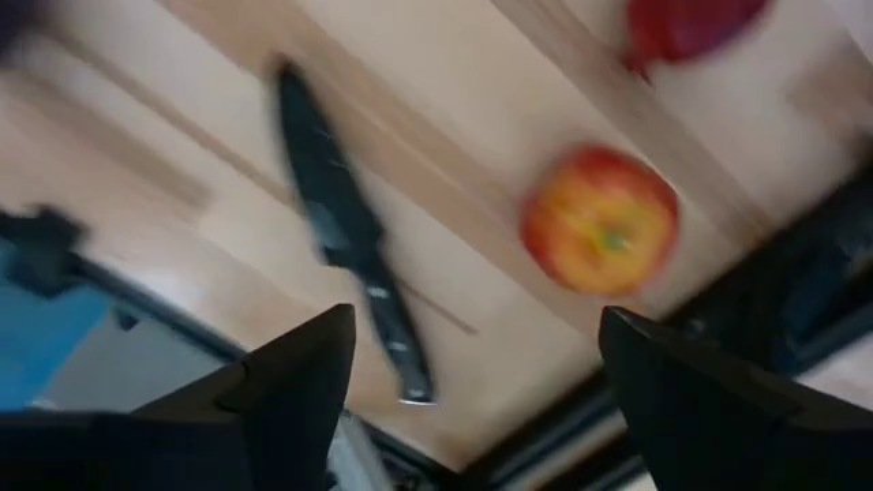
Cutting away the image from the bottom up, is the orange fruit seen at <599, 222> gone before the red fruit seen at <682, 27>? Format: JSON Answer: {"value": "yes"}
Which half of a mirrored copy of this photo contains the orange fruit seen at <599, 222>, right or left? Format: JSON Answer: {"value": "left"}
